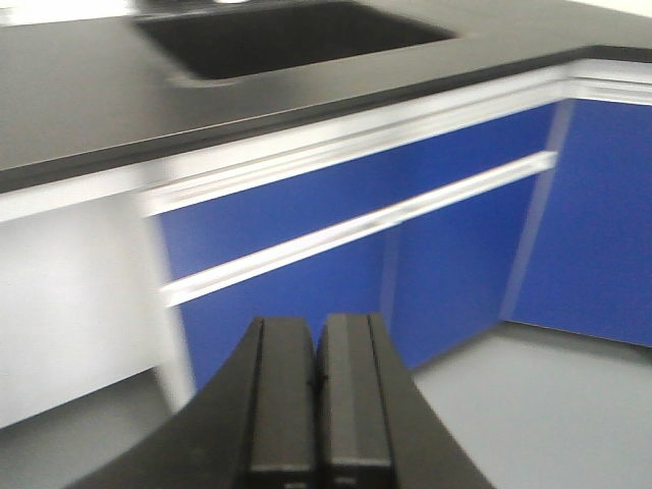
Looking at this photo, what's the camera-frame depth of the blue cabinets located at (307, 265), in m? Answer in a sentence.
The z-distance from the camera to the blue cabinets located at (307, 265) is 0.782 meters.

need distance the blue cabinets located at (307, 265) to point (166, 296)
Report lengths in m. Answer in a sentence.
The direct distance between the blue cabinets located at (307, 265) and point (166, 296) works out to 0.217 meters.

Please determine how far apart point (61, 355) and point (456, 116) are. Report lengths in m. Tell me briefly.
Going straight from point (61, 355) to point (456, 116) covers 0.966 meters.

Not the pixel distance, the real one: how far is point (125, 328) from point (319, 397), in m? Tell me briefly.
The straight-line distance between point (125, 328) and point (319, 397) is 1.146 meters.

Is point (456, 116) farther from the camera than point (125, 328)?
No.

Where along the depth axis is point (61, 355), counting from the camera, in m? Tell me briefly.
The camera sees point (61, 355) at a depth of 1.122 meters.

